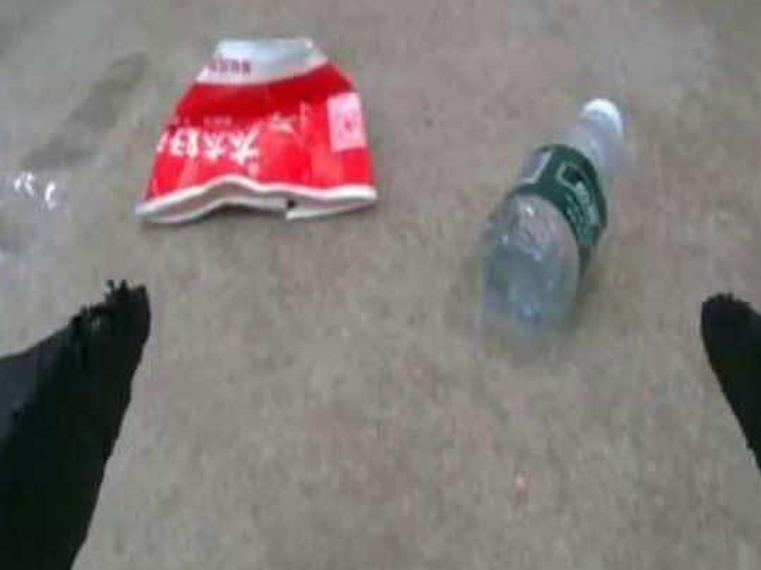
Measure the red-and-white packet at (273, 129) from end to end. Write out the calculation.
Actual size ≈ 14.7 cm
Edges: (163, 133), (364, 126)
Size in the image = √((364 − 163)² + (133 − 126)²) = 201 px
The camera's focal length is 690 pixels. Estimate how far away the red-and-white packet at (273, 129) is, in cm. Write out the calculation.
Depth = focal length × actual size / size in the image = 690 × 14.7 / 201 = 50.5 cm
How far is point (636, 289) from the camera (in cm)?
42.4
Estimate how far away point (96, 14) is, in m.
0.69
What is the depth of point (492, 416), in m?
0.37
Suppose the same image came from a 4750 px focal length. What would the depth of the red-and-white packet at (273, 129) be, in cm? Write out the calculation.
Depth = focal length × actual size / size in the image = 4750 × 14.7 / 201 = 347.4 cm
